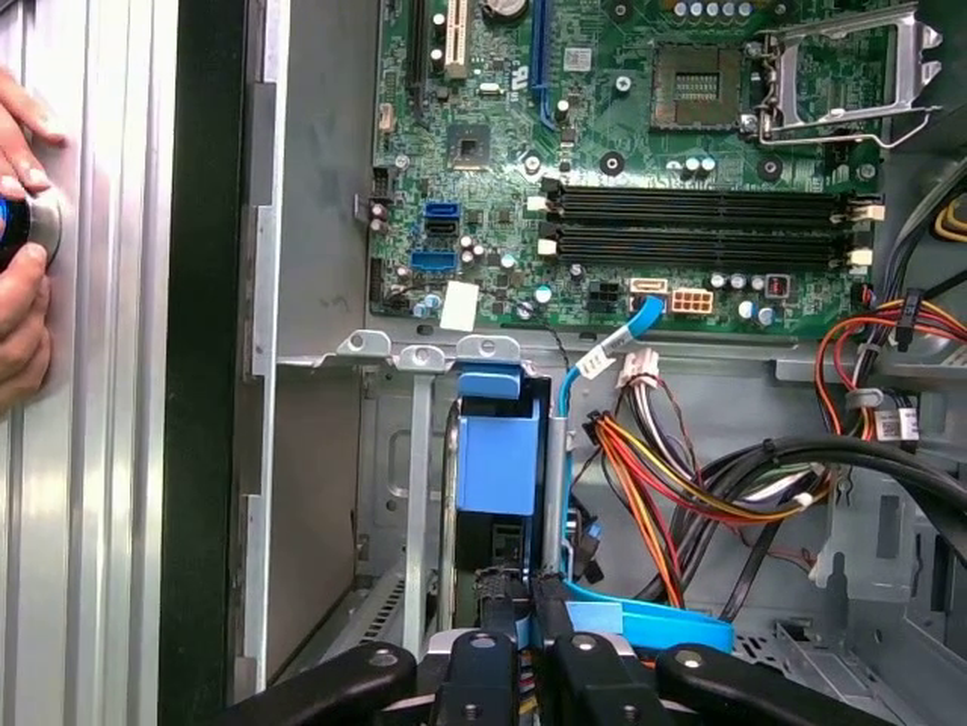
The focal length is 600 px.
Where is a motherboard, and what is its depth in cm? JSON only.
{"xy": [576, 159], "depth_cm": 29.9}
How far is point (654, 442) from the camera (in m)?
0.282
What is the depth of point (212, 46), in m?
0.152
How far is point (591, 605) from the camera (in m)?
0.159
